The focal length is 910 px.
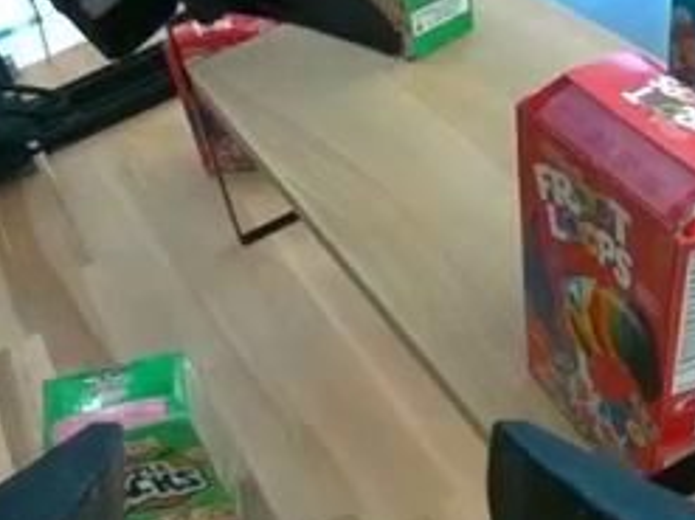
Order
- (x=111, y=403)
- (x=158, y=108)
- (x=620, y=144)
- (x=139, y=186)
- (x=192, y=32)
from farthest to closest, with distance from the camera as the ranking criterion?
(x=158, y=108), (x=139, y=186), (x=192, y=32), (x=111, y=403), (x=620, y=144)

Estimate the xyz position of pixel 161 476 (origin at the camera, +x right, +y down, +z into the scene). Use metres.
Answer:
(-0.091, 0.105, 0.429)

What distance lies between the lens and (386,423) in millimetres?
531

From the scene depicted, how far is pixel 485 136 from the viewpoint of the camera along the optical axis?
46.4 centimetres

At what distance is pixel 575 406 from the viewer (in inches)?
12.78

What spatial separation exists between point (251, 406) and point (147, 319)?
11.9 centimetres

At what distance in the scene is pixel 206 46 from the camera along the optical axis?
0.657 metres

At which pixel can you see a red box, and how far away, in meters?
[659,265], 0.237 meters

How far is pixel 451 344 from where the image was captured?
371 millimetres

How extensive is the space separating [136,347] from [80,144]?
27.8cm

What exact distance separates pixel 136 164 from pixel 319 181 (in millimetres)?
349

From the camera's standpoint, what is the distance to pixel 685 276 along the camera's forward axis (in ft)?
0.756

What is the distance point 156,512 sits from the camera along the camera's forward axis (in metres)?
0.449

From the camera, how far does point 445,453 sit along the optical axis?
509mm

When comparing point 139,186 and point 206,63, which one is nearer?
point 206,63

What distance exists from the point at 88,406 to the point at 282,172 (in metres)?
0.156

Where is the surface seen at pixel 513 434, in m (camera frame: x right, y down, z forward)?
(0.018, 0.019, 0.102)

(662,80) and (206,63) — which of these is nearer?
(662,80)
